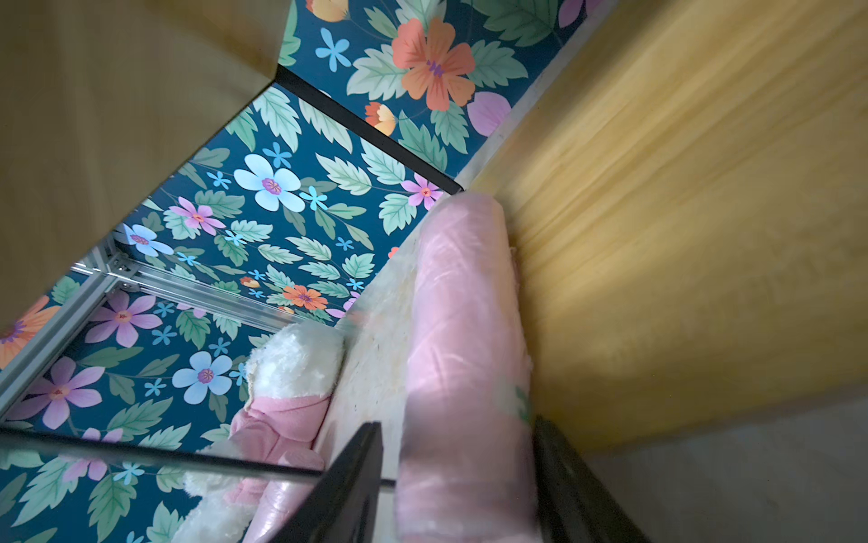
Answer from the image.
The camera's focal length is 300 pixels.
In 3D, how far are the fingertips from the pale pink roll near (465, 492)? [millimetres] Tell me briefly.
The distance separating the pale pink roll near (465, 492) from the fingertips is 15 millimetres.
